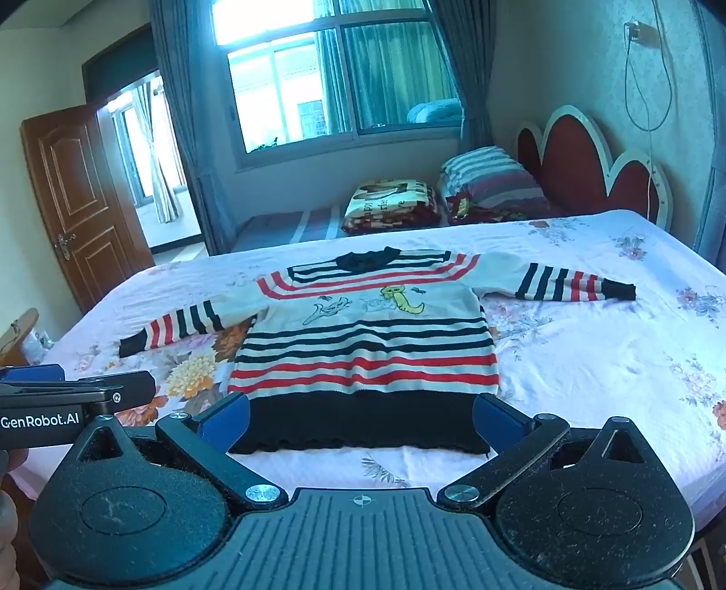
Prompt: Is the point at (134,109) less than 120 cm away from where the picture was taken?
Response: No.

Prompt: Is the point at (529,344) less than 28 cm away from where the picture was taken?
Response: No.

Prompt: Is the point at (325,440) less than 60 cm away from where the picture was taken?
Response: Yes.

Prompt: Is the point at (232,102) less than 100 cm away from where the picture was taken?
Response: No.

